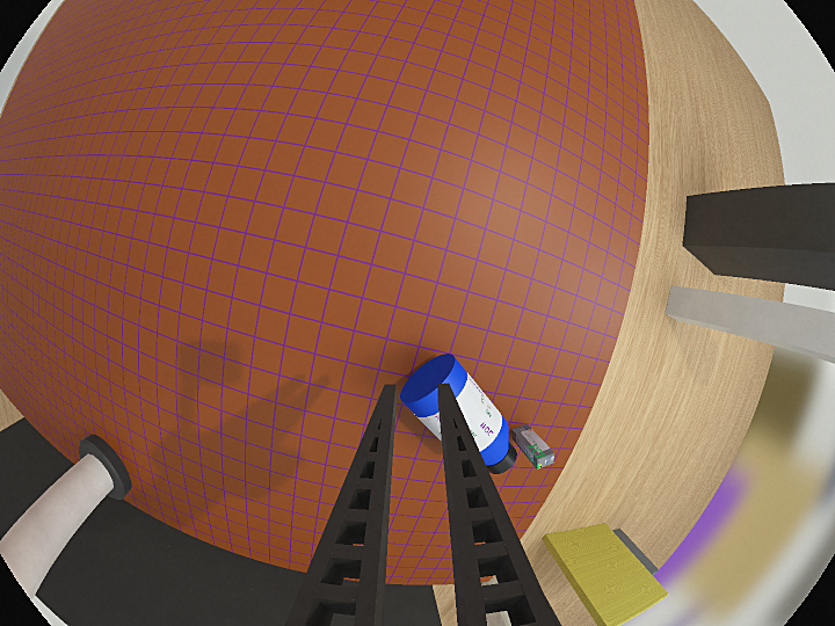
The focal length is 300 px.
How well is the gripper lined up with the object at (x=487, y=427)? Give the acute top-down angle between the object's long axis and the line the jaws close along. 52 deg
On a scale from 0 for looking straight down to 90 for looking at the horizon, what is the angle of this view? 12 deg
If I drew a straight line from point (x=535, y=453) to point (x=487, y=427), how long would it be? 0.057 m
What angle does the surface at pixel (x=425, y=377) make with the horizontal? 90 deg
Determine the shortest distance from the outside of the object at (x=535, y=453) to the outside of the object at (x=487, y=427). 0.007 m
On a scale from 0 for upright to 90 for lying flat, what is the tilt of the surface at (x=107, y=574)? 0 deg
